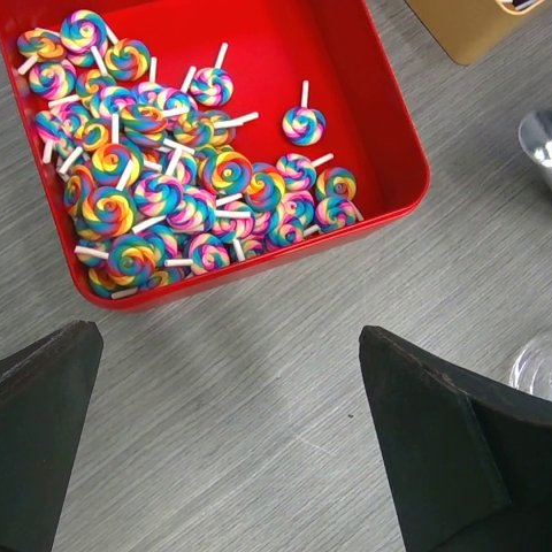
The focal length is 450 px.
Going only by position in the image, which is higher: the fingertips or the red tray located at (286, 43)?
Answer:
The red tray located at (286, 43)
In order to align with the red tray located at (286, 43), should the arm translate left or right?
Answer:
Right
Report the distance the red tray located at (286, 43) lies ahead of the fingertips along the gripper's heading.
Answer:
21.7 cm
